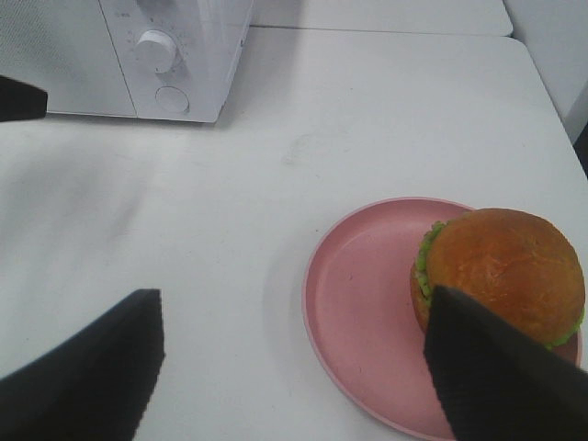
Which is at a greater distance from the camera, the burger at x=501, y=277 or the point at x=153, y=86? the point at x=153, y=86
